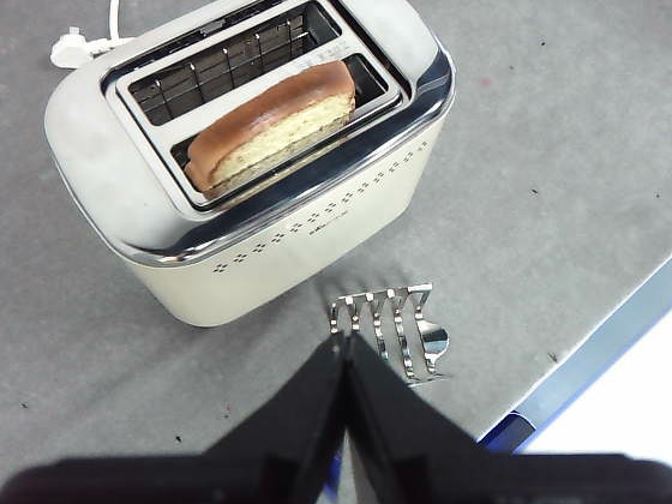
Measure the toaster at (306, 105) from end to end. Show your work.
Actual span ≈ 24.6 cm
Endpoints: (96, 230), (431, 33)
Span in pixels = sqrt((431 - 96)^2 + (230 - 33)^2) = 389 px
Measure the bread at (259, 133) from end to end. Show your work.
Actual span ≈ 10.8 cm
Endpoints: (187, 175), (351, 81)
Span in pixels = sqrt((351 - 187)^2 + (175 - 81)^2) = 189 px
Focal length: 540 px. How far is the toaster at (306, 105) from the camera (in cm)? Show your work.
Distance from the camera = focal length * actual span / span in pixels = 540 * 24.6 / 389 = 34.1 cm
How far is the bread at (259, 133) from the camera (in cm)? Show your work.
Distance from the camera = focal length * actual span / span in pixels = 540 * 10.8 / 189 = 30.9 cm
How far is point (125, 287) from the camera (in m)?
0.475
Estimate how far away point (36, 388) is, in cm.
43.9
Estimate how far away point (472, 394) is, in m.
0.464
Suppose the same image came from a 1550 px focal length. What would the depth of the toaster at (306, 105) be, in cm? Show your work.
Distance from the camera = focal length * actual span / span in pixels = 1550 * 24.6 / 389 = 98.0 cm
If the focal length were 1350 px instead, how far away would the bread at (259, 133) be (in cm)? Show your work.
Distance from the camera = focal length * actual span / span in pixels = 1350 * 10.8 / 189 = 77.1 cm
